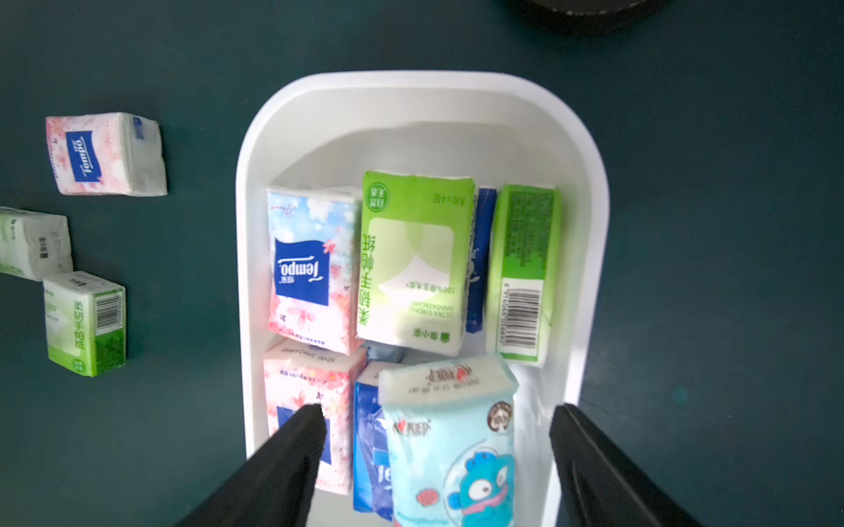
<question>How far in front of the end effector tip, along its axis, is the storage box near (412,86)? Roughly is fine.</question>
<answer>Still 8 cm.</answer>
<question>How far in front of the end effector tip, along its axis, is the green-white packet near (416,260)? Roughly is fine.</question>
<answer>Still 6 cm.</answer>
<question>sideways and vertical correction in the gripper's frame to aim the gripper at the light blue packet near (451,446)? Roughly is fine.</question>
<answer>Move the gripper 1 cm right and 3 cm down.</answer>
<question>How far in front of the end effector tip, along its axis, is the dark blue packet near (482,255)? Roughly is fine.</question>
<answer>Still 7 cm.</answer>
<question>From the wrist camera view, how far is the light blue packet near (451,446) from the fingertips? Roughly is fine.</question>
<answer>Approximately 3 cm.</answer>
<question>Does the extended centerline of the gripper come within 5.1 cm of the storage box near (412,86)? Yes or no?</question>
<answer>No</answer>
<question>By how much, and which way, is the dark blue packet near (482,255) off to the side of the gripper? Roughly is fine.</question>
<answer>Should be 2 cm right.</answer>
